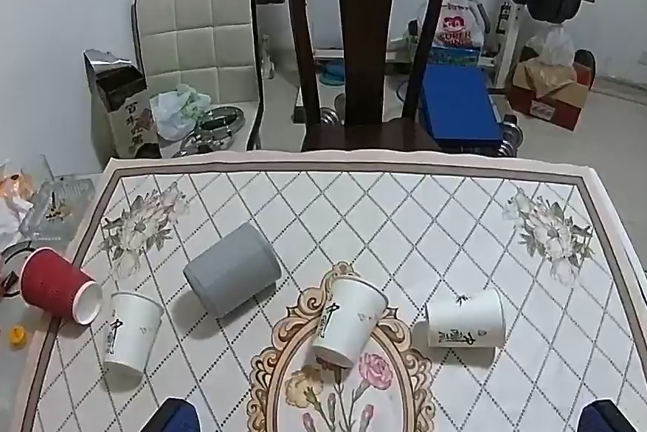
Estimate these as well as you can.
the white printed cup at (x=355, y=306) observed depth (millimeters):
517
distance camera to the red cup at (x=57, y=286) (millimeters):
492
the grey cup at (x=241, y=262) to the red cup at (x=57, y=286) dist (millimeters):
269
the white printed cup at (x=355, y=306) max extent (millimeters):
102
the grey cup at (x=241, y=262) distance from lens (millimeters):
531
